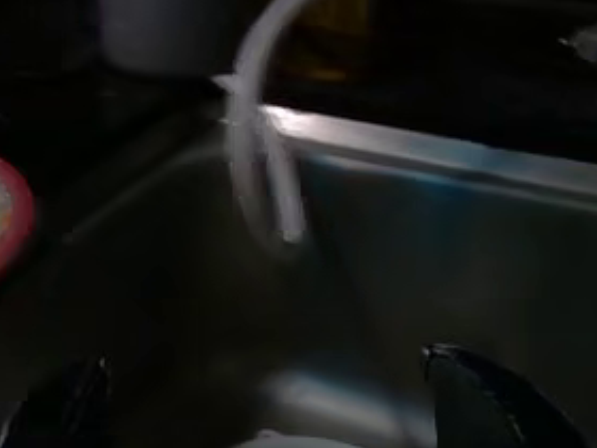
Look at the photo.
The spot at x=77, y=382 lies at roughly 9 centimetres from the camera.
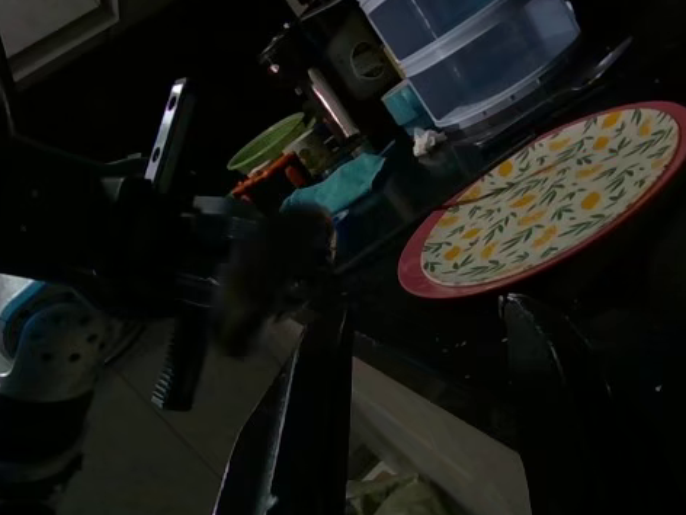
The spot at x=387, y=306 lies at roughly 43 centimetres from the camera.
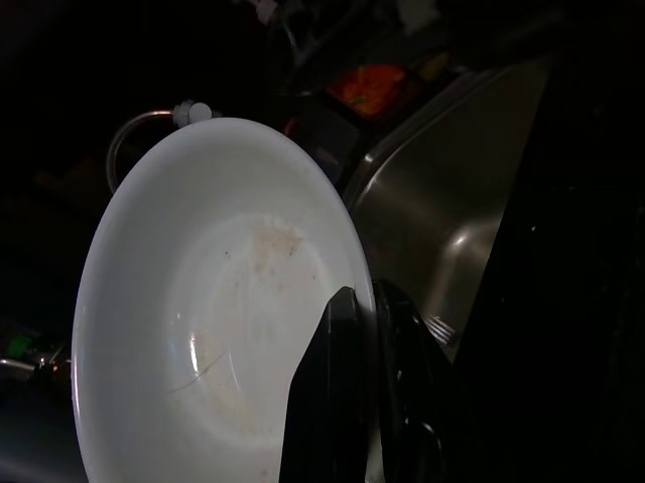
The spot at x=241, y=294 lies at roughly 16 centimetres from the camera.
